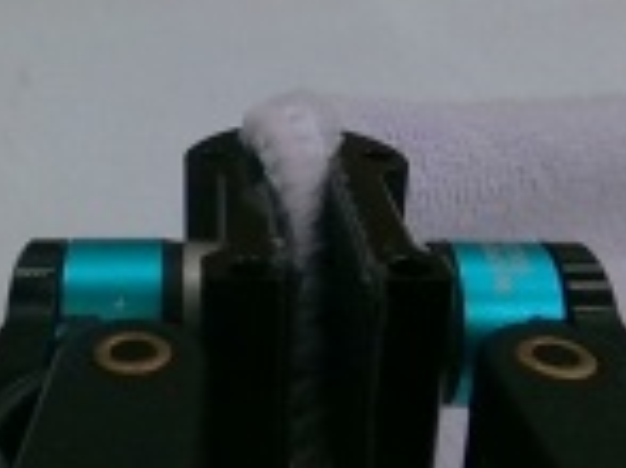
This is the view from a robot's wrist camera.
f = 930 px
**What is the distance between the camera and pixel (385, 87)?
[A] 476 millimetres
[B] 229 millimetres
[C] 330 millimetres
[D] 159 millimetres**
B

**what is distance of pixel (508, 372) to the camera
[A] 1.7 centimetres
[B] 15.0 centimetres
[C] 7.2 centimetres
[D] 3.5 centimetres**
C

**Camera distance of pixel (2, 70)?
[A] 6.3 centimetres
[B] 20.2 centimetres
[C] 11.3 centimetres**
B

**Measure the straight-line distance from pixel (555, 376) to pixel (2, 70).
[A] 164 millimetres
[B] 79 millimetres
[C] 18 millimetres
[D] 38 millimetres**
A

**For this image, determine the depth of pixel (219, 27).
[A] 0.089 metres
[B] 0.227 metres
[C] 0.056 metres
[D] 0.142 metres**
B

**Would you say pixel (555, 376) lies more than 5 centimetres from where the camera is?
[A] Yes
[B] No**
A

